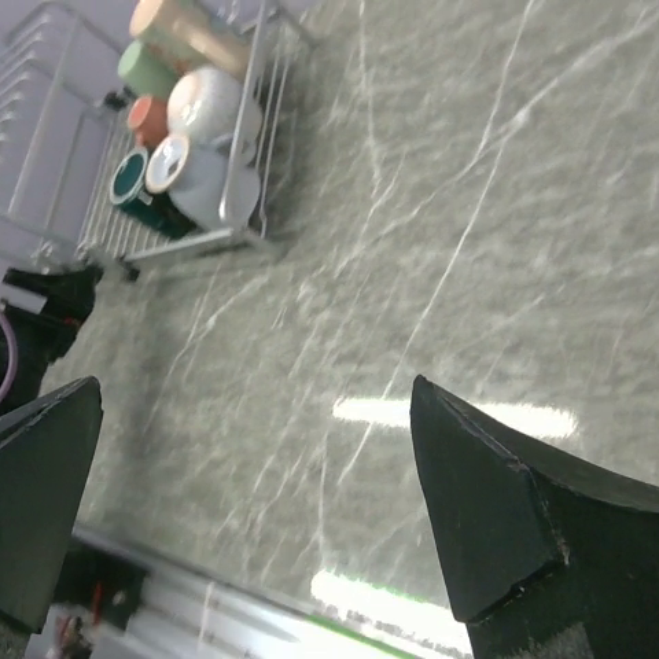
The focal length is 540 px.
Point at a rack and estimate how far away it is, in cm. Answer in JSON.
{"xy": [48, 21], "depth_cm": 81.1}
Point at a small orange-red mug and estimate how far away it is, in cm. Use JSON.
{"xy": [146, 120], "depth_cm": 63.6}
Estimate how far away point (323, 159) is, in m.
0.604
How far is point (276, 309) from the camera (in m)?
0.580
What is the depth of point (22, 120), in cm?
88.8
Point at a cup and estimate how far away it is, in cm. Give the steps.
Position in the image: (153, 209)
Opposite edges: (121, 163), (167, 236)
Span in the image = sqrt((167 - 121)^2 + (236 - 163)^2) = 86 px
Real span: about 10.0 cm
Depth = focal length * real span / span in the image = 540 * 10.0 / 86 = 62.8 cm
